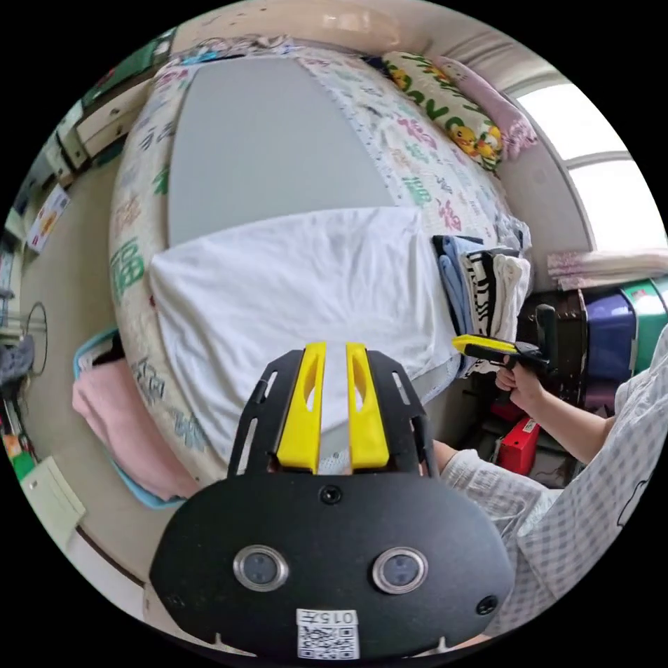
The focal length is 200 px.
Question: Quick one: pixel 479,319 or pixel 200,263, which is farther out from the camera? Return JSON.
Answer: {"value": "pixel 479,319"}

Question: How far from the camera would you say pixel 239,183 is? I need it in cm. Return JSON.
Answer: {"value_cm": 37.4}

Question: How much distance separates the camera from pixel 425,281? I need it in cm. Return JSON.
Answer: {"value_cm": 58.4}

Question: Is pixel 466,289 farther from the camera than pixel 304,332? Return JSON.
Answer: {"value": true}

